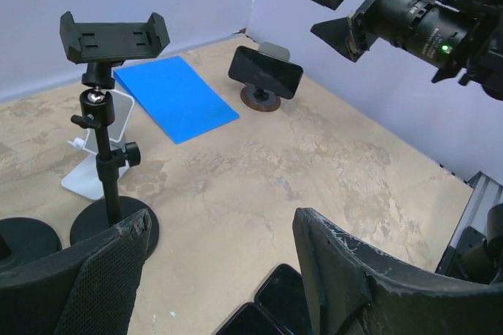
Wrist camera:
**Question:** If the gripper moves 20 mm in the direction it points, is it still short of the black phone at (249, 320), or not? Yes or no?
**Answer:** Yes.

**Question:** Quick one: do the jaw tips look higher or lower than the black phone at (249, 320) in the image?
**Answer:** Higher.

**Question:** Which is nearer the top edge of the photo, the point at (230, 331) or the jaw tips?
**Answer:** The jaw tips.

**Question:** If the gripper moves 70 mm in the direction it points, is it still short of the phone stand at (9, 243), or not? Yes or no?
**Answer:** Yes.

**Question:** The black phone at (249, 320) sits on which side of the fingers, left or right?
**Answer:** right

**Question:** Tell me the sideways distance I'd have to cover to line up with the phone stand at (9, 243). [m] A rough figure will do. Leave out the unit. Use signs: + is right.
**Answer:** -0.27

